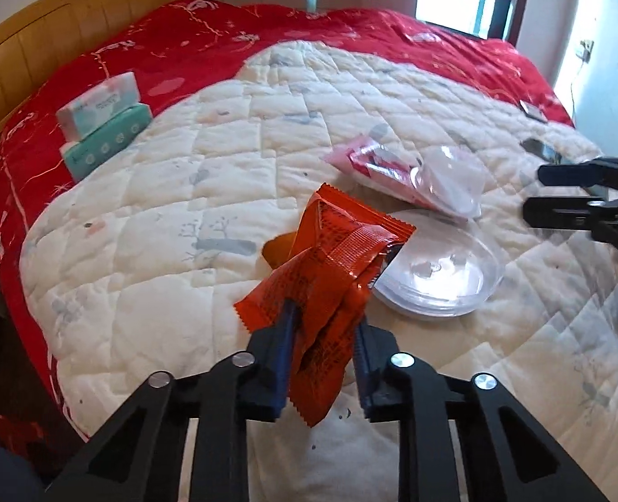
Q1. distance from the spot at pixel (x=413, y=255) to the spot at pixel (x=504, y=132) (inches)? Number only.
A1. 13.2

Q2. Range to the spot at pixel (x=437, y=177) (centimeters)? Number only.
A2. 20.2

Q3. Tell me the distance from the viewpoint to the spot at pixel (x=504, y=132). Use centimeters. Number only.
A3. 32.7

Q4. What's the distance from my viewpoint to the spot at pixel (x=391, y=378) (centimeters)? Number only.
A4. 7.3

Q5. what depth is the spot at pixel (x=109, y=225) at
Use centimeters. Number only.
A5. 20.7

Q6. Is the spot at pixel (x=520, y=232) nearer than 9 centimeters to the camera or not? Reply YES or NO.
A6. NO

